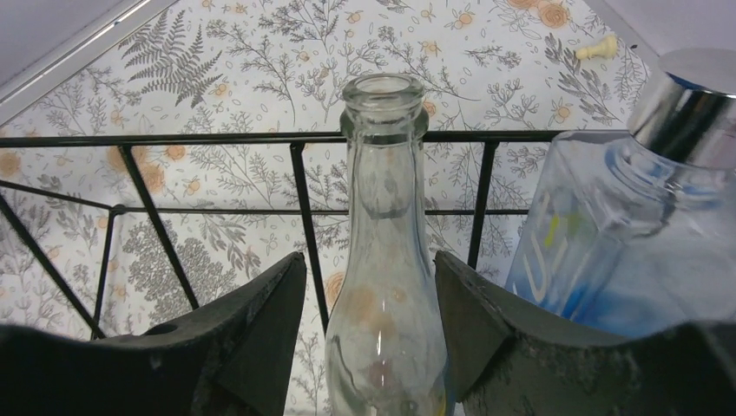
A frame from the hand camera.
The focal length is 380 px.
Prompt: If the bottle at pixel x=624, y=263 were nudged slightly to the right in the image, would the gap between it and the rack bar at pixel x=126, y=149 in the photo shrink?
Response: No.

Prompt: To touch the bottle at pixel x=624, y=263 and then the rack bar at pixel x=126, y=149, should the gripper travel to the left or right?
Response: Left.

Prompt: Would the bottle at pixel x=624, y=263 need a longer hook than the rack bar at pixel x=126, y=149 to pull it in to the camera?
Response: No.

Prompt: A curtain is lowered over the photo from its top edge. Which of the rack bar at pixel x=126, y=149 or the bottle at pixel x=624, y=263 gets covered first?
Response: The rack bar.

Prompt: Which of the rack bar at pixel x=126, y=149 or the bottle at pixel x=624, y=263 could the wrist camera touch with a longer straight move?
Response: The rack bar.

